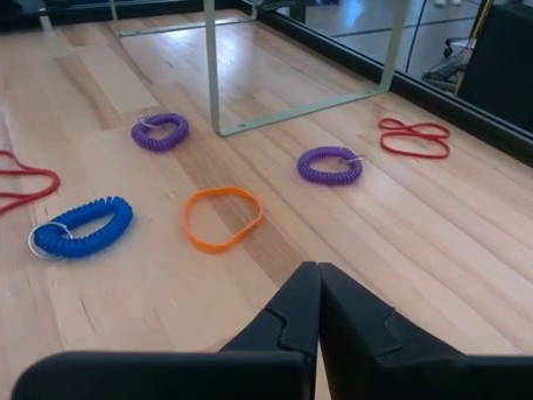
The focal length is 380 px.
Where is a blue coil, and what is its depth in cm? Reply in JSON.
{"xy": [63, 246], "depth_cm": 22.5}
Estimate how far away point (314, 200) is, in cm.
28.8
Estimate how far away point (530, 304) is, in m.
0.228
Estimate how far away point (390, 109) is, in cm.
41.6
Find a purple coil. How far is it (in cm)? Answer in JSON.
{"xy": [328, 179], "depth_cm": 30.1}
